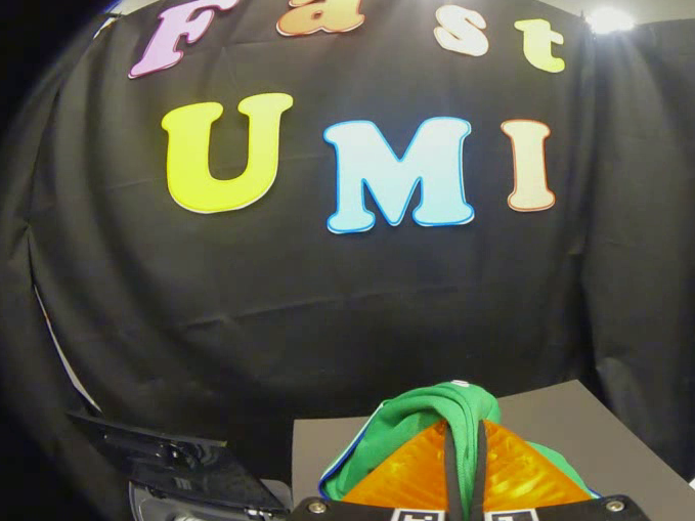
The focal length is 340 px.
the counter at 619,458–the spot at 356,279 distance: 68.8 cm.
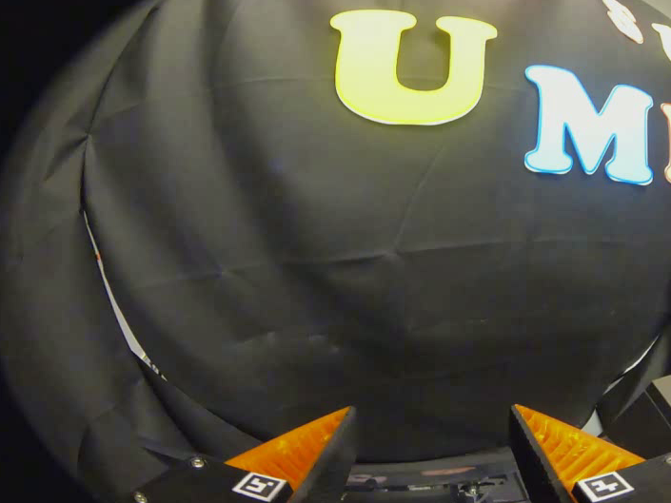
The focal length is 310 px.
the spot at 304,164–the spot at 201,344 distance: 45.4 cm.
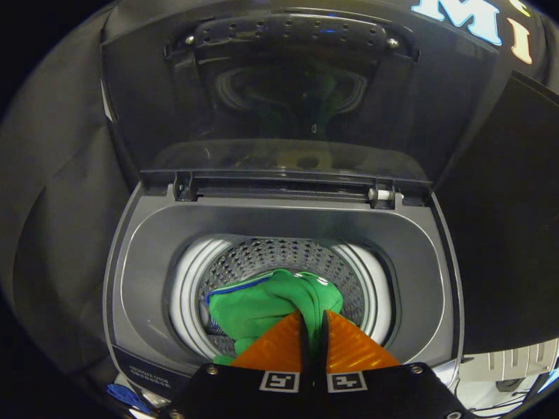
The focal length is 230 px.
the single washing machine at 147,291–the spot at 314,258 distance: 21.2 cm.
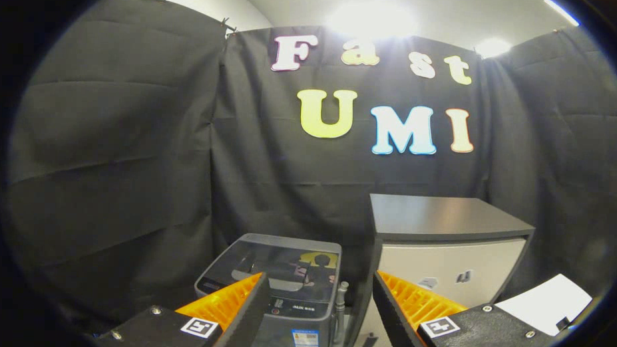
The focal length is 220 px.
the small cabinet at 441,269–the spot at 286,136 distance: 99.5 cm.
